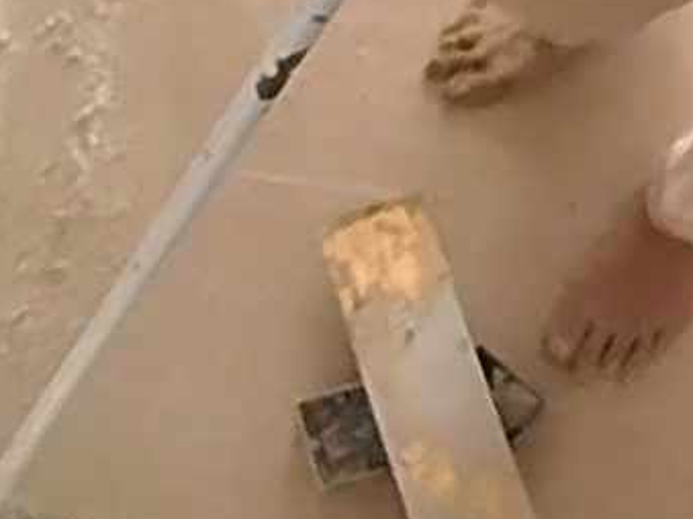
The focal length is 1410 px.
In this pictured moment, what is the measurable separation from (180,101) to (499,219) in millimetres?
287

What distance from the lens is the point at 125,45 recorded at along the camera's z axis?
1.202m

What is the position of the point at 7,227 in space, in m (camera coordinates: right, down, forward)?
(-0.278, -0.026, 1.171)

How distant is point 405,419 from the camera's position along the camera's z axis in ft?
3.602

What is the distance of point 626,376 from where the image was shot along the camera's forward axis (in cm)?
114.8

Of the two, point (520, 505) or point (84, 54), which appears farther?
point (84, 54)

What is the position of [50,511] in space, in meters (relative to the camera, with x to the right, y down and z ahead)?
(-0.234, 0.200, 1.135)

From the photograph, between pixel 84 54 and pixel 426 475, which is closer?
pixel 426 475

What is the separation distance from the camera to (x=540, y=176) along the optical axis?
1.182 meters

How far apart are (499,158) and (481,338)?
0.510 feet

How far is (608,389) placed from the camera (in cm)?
114.5

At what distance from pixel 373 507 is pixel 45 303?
12.36 inches

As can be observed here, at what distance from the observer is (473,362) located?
1109 mm

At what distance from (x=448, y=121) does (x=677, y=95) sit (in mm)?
195

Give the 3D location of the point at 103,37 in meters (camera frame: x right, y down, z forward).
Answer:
(-0.206, -0.188, 1.203)

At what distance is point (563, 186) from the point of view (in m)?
1.182

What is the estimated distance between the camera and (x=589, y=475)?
3.723 ft

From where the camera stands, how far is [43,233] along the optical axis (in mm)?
1172

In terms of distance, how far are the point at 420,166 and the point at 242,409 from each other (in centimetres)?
25.1

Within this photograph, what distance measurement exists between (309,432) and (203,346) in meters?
0.121
